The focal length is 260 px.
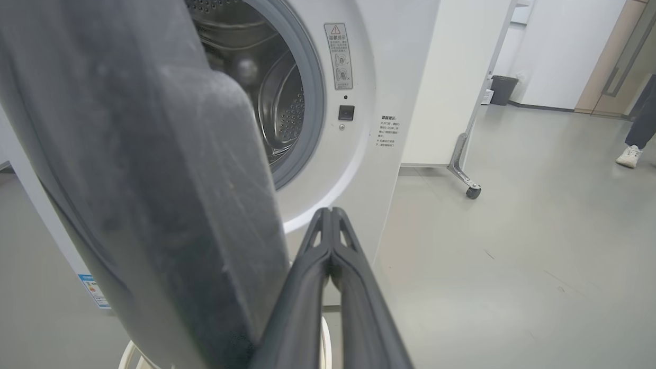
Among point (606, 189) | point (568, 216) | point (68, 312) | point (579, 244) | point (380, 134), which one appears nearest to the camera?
point (380, 134)

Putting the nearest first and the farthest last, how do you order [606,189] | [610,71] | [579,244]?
[579,244], [606,189], [610,71]

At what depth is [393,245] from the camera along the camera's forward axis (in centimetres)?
83.1

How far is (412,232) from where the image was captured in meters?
0.895

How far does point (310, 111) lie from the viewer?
36.1 centimetres

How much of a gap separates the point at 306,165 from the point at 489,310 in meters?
0.613

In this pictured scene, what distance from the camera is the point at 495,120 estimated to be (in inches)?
89.44

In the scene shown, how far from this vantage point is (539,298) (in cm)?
69.6

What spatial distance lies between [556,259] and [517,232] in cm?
13.8

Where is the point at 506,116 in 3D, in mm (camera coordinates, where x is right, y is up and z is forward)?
(1702, 650, 2440)

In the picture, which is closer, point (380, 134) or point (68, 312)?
point (380, 134)

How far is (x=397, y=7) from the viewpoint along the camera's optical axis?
0.292 m

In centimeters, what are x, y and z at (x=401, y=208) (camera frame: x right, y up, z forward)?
(27.9, -9.4, 100.8)

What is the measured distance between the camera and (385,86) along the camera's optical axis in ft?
1.110

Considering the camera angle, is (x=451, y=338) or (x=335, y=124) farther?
(x=451, y=338)

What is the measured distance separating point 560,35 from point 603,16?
40.4 centimetres

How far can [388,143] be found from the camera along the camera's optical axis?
1.259 feet

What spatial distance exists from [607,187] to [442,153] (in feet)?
3.134

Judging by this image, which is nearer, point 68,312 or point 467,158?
point 68,312

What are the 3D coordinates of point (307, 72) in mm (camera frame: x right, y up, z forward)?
(-26, 144, 333)

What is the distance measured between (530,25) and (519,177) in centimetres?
243.1

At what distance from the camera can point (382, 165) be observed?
40.3 centimetres

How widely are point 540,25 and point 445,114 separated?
2609 millimetres
